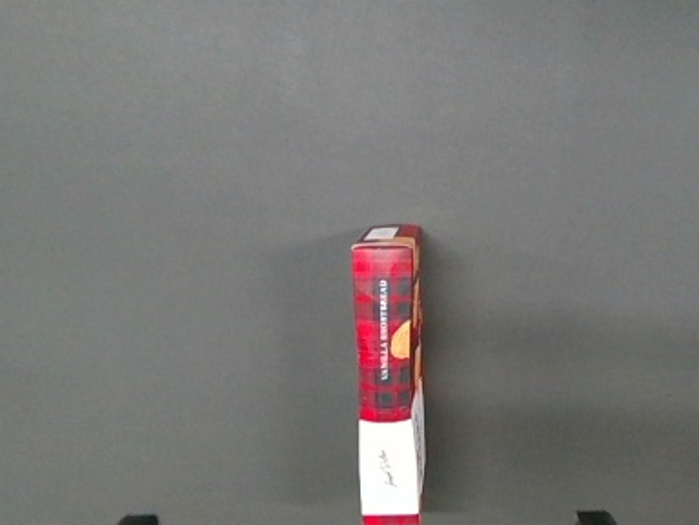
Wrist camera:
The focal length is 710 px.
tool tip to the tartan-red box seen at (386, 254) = 292 mm.
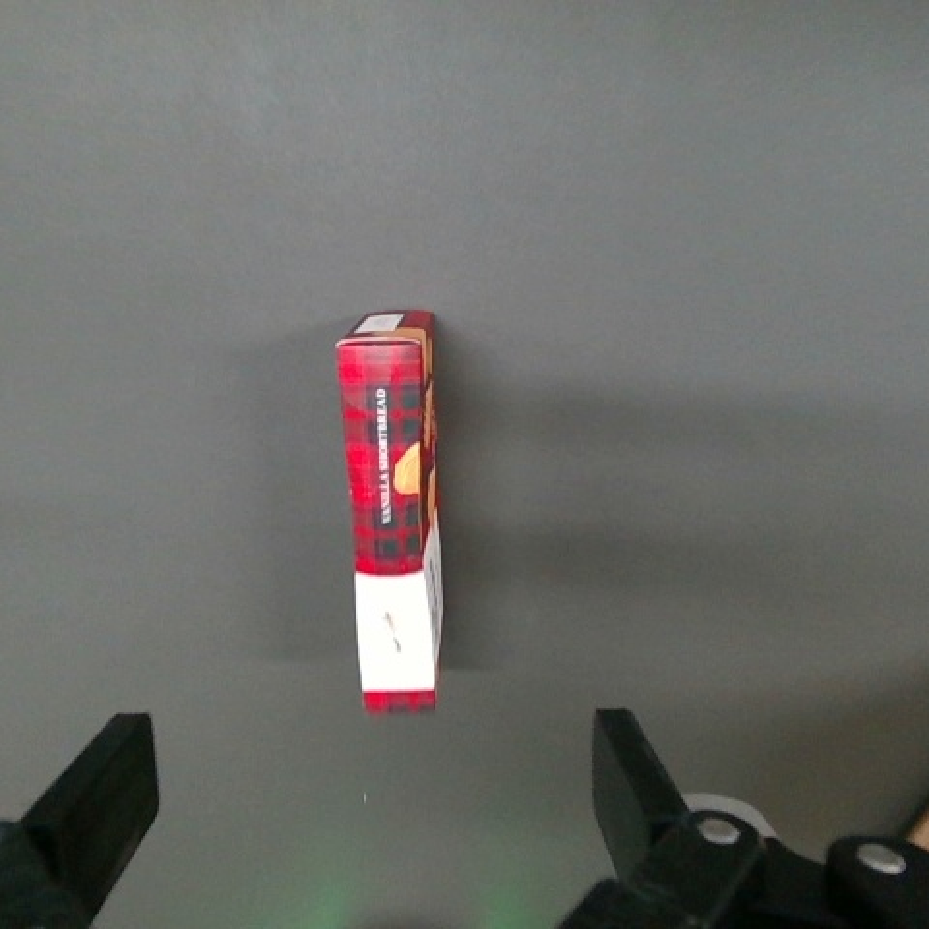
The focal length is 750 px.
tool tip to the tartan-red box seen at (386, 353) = 204 mm.
